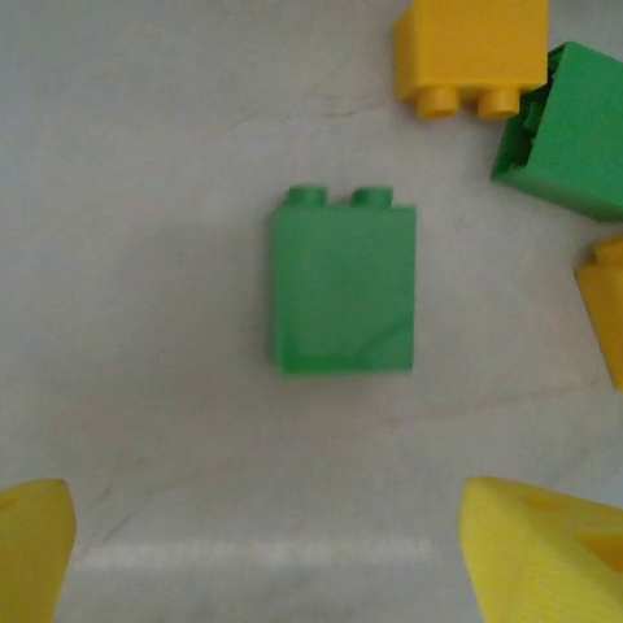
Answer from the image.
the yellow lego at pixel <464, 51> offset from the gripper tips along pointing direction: 6.0 cm
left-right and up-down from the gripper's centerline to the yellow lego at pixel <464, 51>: 4.5 cm right / 7.5 cm up
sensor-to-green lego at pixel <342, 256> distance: 11.3 cm
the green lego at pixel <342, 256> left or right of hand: Right
